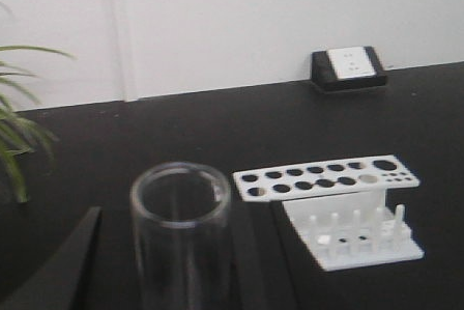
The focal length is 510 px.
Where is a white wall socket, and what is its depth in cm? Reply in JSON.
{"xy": [350, 62], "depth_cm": 116.0}
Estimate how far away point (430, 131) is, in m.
0.944
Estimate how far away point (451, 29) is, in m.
1.226
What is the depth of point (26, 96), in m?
1.119
